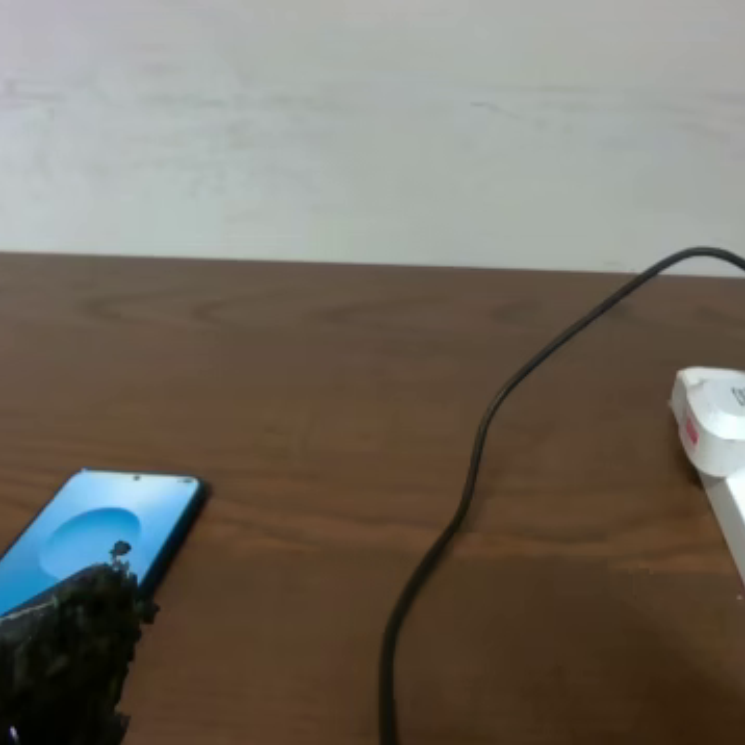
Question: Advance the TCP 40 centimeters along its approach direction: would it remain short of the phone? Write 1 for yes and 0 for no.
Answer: 0

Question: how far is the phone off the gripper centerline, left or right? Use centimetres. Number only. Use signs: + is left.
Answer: +16.6

